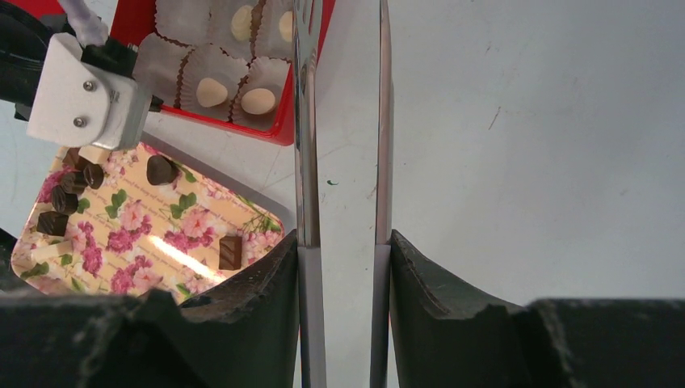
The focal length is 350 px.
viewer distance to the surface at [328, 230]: 14.8 inches
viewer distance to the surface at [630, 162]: 13.1 inches
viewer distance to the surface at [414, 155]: 14.3 inches
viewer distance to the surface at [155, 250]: 15.7 inches
